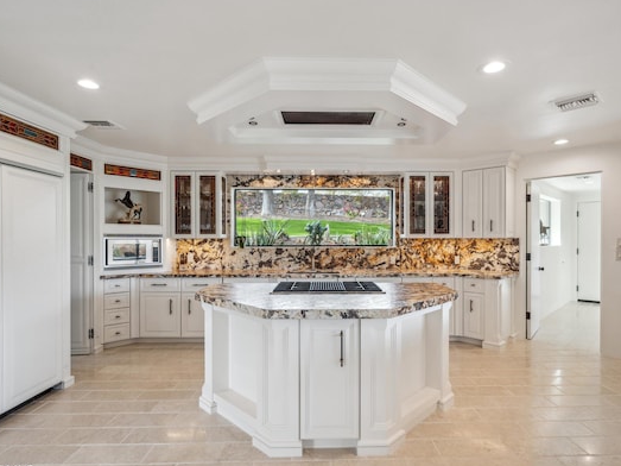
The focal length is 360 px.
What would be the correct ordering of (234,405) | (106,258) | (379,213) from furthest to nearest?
(379,213) > (106,258) > (234,405)

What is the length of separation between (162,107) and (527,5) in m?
2.75

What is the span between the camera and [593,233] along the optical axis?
24.1 feet

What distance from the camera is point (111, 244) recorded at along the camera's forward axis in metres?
4.63

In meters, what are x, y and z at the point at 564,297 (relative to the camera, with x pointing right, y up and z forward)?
(5.33, -1.36, 7.31)

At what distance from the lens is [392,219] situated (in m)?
5.38

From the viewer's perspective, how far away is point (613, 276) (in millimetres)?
3962

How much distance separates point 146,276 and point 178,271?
0.57m

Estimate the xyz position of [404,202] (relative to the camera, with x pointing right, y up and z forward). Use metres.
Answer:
(1.37, 0.44, 5.23)

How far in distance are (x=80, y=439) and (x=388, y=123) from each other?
336 cm

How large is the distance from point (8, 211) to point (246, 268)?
2965 millimetres

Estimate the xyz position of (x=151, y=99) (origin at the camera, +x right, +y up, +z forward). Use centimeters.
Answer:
(-128, 108, 304)

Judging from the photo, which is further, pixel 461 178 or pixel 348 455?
pixel 461 178

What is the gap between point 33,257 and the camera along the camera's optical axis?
10.3 feet

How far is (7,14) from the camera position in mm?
1967

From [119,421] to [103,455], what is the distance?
46cm

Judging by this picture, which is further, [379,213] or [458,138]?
[379,213]

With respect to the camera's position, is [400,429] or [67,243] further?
[67,243]

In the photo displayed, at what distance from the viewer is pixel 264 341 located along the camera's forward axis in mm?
2359

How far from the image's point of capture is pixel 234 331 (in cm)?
287

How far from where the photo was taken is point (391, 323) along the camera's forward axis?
7.52 feet

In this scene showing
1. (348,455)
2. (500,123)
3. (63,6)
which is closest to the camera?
(63,6)

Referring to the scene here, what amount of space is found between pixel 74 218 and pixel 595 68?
5.15m
